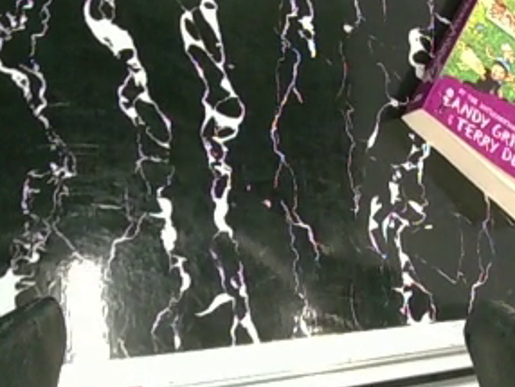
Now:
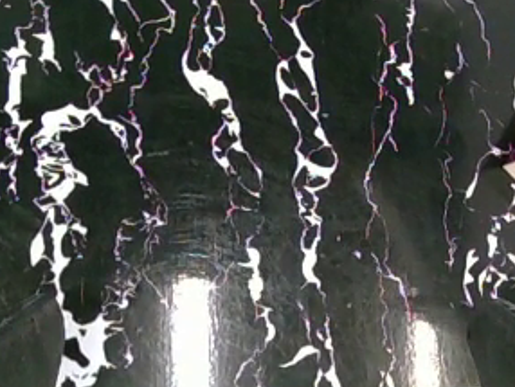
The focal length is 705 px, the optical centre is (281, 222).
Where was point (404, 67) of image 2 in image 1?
[305, 20]
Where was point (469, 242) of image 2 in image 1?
[372, 189]
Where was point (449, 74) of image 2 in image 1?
[348, 28]
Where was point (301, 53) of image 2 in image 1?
[205, 4]
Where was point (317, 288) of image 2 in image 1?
[230, 237]
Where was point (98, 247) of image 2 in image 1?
[4, 200]
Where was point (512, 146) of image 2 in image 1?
[409, 98]
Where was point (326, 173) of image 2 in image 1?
[234, 124]
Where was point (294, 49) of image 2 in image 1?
[197, 0]
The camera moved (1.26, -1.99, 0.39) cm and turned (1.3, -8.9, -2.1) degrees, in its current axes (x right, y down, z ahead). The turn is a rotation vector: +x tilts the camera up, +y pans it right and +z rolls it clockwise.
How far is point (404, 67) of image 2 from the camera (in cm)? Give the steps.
Same point in image 1: (305, 20)
Lens distortion: small
Corrected for the turn = (305, 20) rotated by (-1.3, 8.9, 2.1) degrees = (423, 37)
Disparity in y = 37 - 67 = -30 px
Pixels from centre = 37 - 222 = -185 px
Depth = (focal length × move down - pixels from centre × move ahead) / disparity = (705 × (-1.99) - (-185) × 0.39) / (-30) = (-1402.95 - (-72.15)) / (-30) = -1330.8 / (-30) = 44.4 cm
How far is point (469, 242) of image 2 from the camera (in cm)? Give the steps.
Same point in image 1: (372, 189)
Lens distortion: small
Corrected for the turn = (372, 189) rotated by (-1.3, 8.9, 2.1) degrees = (487, 210)
Disparity in y = 210 - 242 = -32 px
Pixels from centre = 210 - 222 = -12 px
Depth = (focal length × move down - pixels from centre × move ahead) / disparity = (705 × (-1.99) - (-12) × 0.39) / (-32) = (-1402.95 - (-4.68)) / (-32) = -1398.27 / (-32) = 43.7 cm
